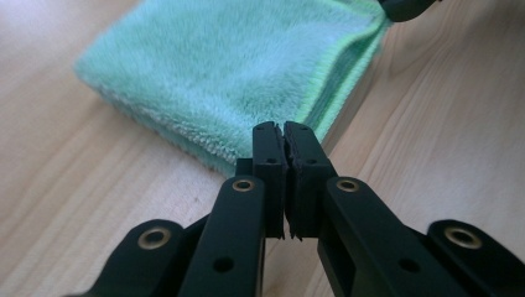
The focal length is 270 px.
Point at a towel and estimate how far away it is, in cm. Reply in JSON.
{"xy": [208, 67], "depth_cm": 14.1}
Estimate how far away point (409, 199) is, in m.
0.14
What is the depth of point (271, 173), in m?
0.08
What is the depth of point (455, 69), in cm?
17.3
